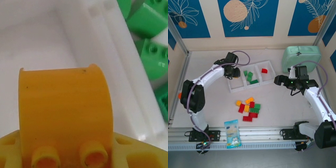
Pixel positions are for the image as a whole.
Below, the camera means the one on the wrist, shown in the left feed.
Q1. What's the camera's distance to the curved orange brick at 65,114?
A1. 6.9 cm

Q2. Calculate the distance from the point at 9,163 to the curved orange brick at 65,114.
A2. 2.4 cm

Q3. Tell me which of the point at 81,63 and the point at 85,24 is more distant from the lens.
A3. the point at 81,63

